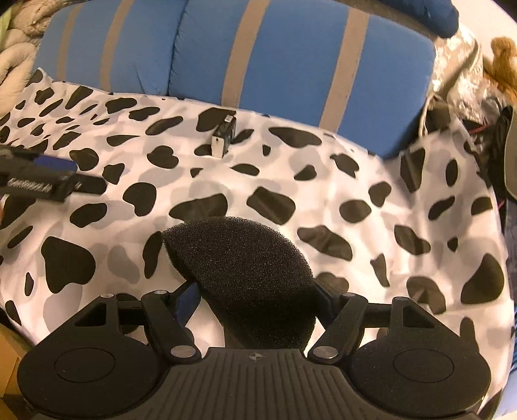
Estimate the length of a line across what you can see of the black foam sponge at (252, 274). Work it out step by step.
Actual span: about 5.3 cm
Opposite edges: (211, 308), (291, 243)
Span in pixels = sqrt((291 - 211)^2 + (308 - 243)^2) = 103 px
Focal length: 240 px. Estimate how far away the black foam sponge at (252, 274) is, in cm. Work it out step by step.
Distance from the camera = focal length * actual span / span in pixels = 240 * 5.3 / 103 = 12.3 cm
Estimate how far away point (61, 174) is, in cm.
20.4
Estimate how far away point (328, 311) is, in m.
0.097
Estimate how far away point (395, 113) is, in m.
0.404
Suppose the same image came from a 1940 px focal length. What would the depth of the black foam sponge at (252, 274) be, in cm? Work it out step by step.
Distance from the camera = focal length * actual span / span in pixels = 1940 * 5.3 / 103 = 99.8 cm
